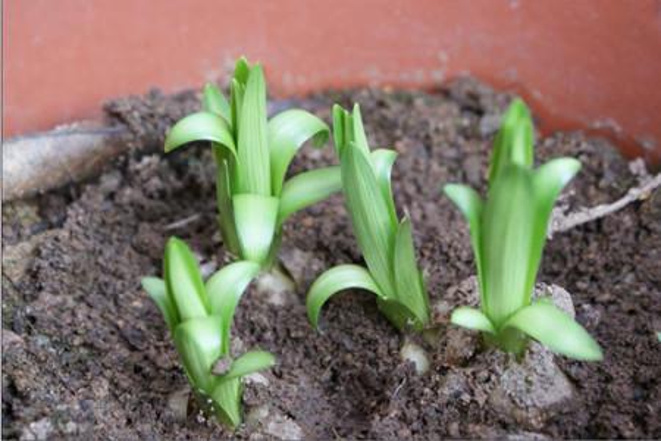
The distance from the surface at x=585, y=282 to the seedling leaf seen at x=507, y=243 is 9.3 cm.
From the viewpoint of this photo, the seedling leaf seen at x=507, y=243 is 44.3 cm away.
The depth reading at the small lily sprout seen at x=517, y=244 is 44.4 cm.
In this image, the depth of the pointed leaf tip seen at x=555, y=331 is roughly 44.3 cm.
